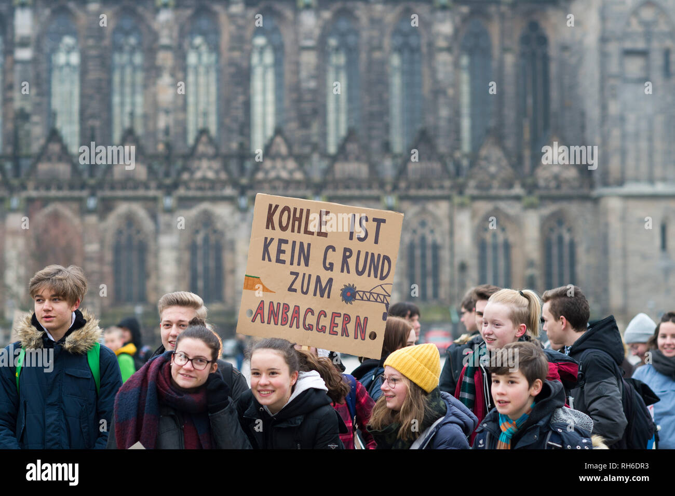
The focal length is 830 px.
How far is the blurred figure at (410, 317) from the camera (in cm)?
677.7
